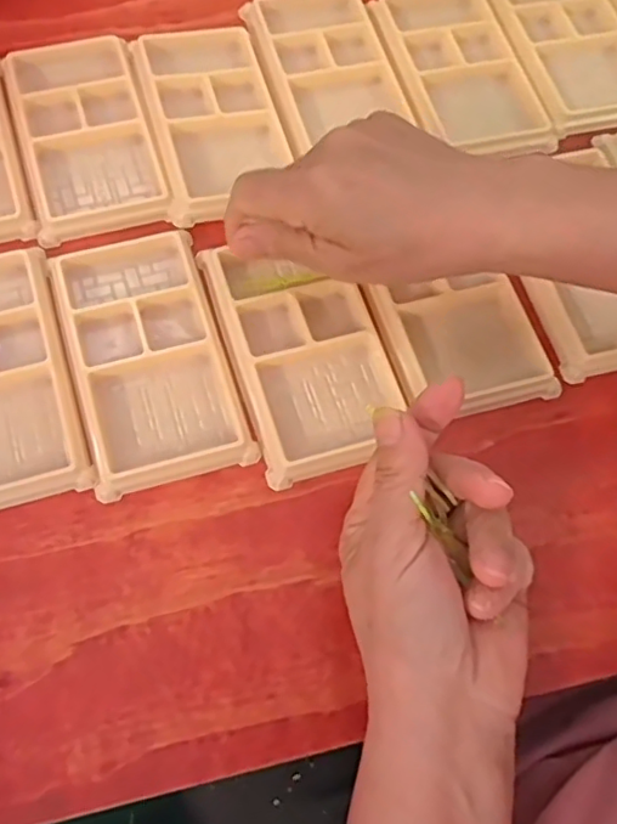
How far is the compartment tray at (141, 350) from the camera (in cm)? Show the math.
Edge pixels: (117, 242), (181, 478)
Real span ≈ 12.6 cm
Span in the image = √((181 − 117)² + (478 − 242)²) = 245 px
Focal length ≈ 680 px
Depth = focal length × real span / span in the image = 680 × 12.6 / 245 = 35.0 cm
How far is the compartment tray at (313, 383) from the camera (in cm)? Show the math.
Edge pixels: (224, 246), (298, 481)
Real span ≈ 12.8 cm
Span in the image = √((298 − 224)² + (481 − 246)²) = 246 px
Depth = focal length × real span / span in the image = 680 × 12.8 / 246 = 35.4 cm
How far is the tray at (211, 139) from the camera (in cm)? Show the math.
Edge pixels: (173, 32), (217, 220)
Real span ≈ 11.4 cm
Span in the image = √((217 − 173)² + (220 − 32)²) = 193 px
Depth = focal length × real span / span in the image = 680 × 11.4 / 193 = 40.2 cm
